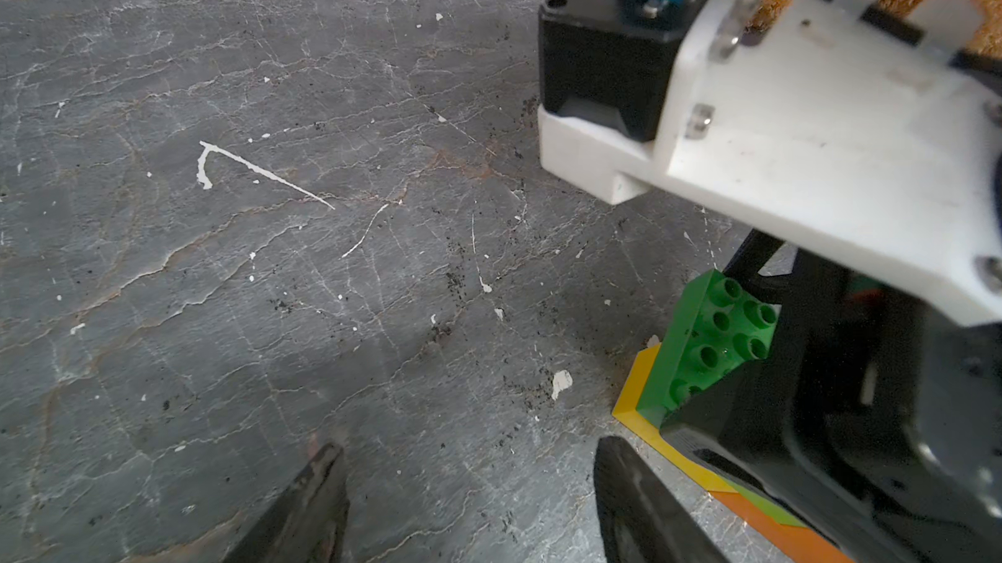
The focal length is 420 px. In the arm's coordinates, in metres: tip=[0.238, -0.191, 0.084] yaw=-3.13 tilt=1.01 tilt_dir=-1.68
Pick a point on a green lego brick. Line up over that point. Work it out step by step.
Green lego brick: pixel (721, 326)
Spot straight below the gripper: (438, 480)
Error right in the picture ≈ 0.107 m
Error up in the picture ≈ 0.050 m
Picture right, in the arm's axes = (cos(yaw), sin(yaw)) = (cos(-3.13), sin(-3.13)) = (-1.000, -0.012)
Picture up, in the arm's axes = (-sin(yaw), cos(yaw)) = (0.012, -1.000)
Move = error right × picture right + error up × picture up = 0.107 × (-1.000, -0.012) + 0.050 × (0.012, -1.000) = (-0.106, -0.051) m
New position = tip + move = (0.238, -0.191) + (-0.106, -0.051) = (0.132, -0.242) m
Length of the move = √((-0.106)² + (-0.051)²) = 0.118 m
Lined up before moving (within 0.02 m)? 0.118 ≥ 0.02, so no
